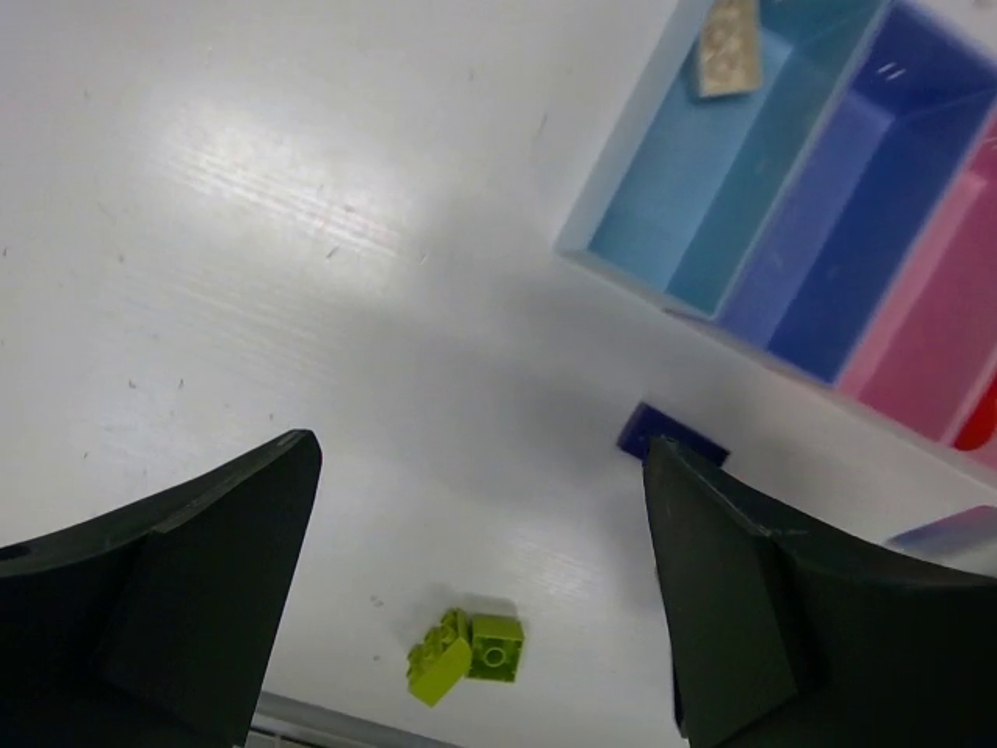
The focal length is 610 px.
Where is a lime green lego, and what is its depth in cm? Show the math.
Pixel: (438, 661)
Edges: (410, 692), (468, 631)
Size in pixels = √((468 - 410)² + (692 - 631)²) = 84 px
Real size ≈ 4.9 cm
Depth = focal length · real size / size in pixels = 610 · 4.9 / 84 = 35.6 cm
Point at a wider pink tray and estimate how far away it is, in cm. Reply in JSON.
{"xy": [923, 365], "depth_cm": 35.0}
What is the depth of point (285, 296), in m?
0.34
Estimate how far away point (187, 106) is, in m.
0.31
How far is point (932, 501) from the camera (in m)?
0.41
